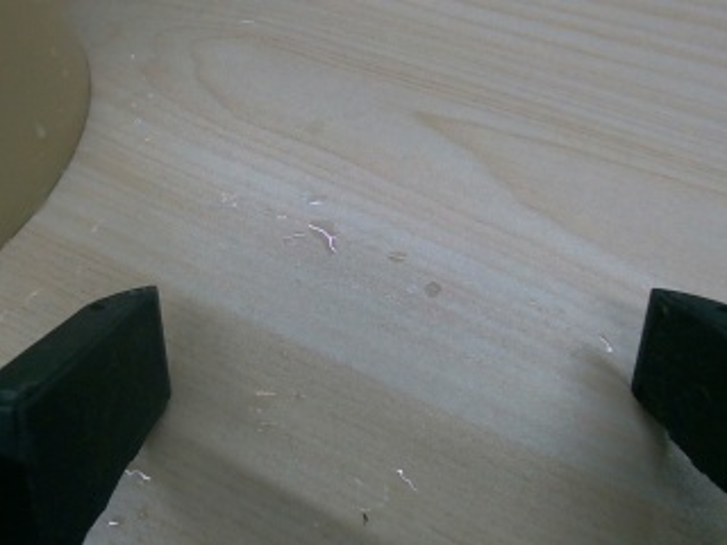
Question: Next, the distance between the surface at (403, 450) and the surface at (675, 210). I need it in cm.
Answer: 8.6 centimeters

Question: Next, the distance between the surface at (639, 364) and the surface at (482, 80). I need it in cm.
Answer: 8.6 centimeters

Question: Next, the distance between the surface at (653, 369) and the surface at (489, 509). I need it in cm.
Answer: 3.7 centimeters

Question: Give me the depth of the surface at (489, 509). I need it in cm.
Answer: 8.8 centimeters

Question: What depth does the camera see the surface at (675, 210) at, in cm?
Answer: 11.8 centimeters

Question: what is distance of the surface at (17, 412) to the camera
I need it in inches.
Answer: 2.0 inches

